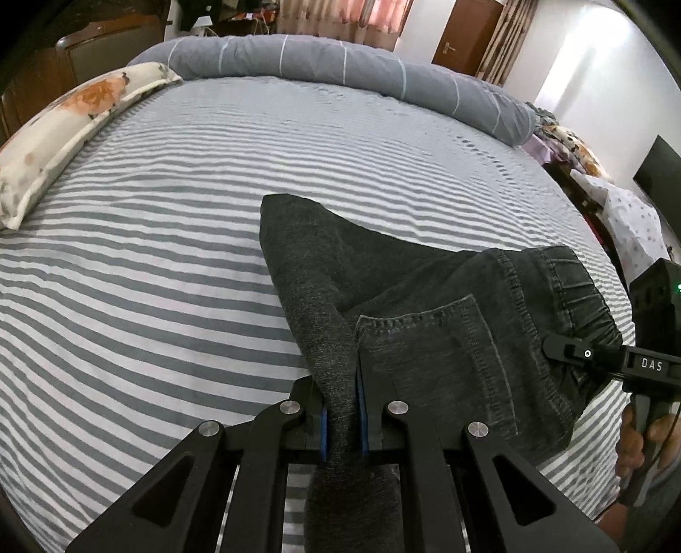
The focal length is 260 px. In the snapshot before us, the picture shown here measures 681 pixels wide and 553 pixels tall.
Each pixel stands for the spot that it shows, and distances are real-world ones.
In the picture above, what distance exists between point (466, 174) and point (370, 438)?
19.49 inches

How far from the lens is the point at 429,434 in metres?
0.061

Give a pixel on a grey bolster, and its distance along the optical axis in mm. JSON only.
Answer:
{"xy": [341, 72], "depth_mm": 606}

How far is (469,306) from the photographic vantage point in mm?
178

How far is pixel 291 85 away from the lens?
0.542 meters

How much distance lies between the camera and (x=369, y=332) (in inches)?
5.91

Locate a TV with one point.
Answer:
(656, 179)

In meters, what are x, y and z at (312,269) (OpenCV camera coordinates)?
(-0.015, -0.009, 0.137)

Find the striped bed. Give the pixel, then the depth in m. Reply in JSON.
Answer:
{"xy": [149, 264], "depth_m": 0.176}

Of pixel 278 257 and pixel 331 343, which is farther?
pixel 278 257

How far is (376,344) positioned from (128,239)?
0.238m

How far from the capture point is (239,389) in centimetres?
14.3

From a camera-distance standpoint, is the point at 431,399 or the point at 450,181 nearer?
the point at 431,399

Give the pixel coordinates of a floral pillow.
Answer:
(72, 119)

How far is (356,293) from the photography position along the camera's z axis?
157 millimetres

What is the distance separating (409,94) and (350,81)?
201 millimetres

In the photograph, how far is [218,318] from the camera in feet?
0.548

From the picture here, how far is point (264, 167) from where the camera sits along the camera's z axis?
284mm

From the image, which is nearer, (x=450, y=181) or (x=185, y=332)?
(x=185, y=332)

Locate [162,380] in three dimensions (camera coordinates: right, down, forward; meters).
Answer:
(-0.116, 0.061, 0.134)
